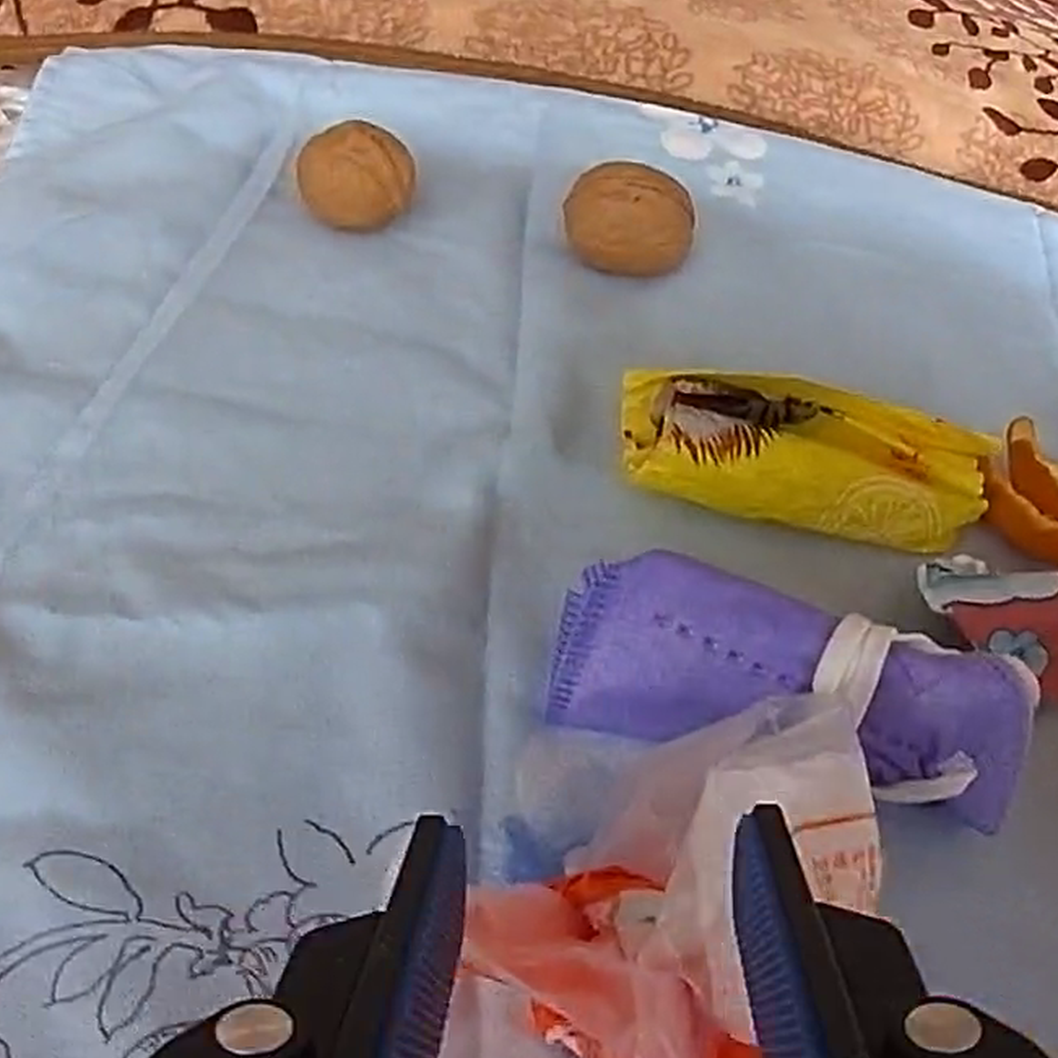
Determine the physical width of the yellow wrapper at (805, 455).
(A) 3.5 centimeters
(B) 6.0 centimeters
(A)
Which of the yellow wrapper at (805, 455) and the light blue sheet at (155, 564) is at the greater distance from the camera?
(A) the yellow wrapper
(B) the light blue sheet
(A)
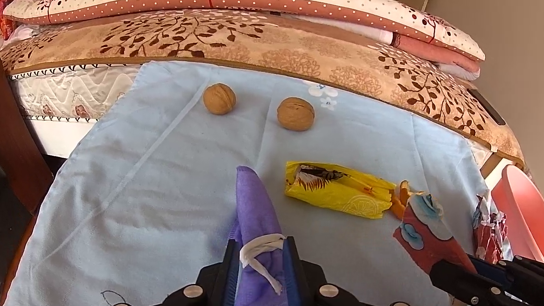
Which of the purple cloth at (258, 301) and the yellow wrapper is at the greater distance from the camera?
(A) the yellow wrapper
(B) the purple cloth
(A)
